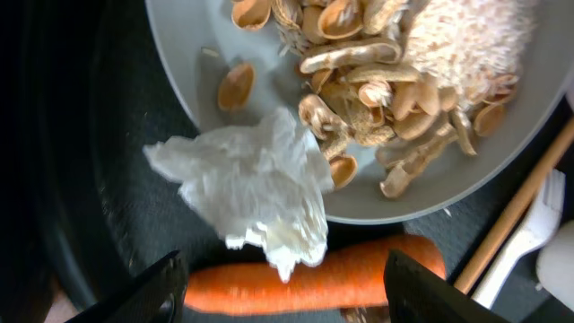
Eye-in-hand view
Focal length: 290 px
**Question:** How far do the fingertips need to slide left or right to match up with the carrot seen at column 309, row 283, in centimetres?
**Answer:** right by 1.1 cm

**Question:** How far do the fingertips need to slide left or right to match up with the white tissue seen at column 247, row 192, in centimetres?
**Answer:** left by 1.2 cm

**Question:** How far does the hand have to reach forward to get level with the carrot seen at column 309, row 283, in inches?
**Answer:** 1.0 in

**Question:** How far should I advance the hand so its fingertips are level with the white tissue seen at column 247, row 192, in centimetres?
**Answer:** 0.9 cm

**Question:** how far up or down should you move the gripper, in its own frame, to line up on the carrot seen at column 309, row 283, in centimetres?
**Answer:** down by 3.8 cm

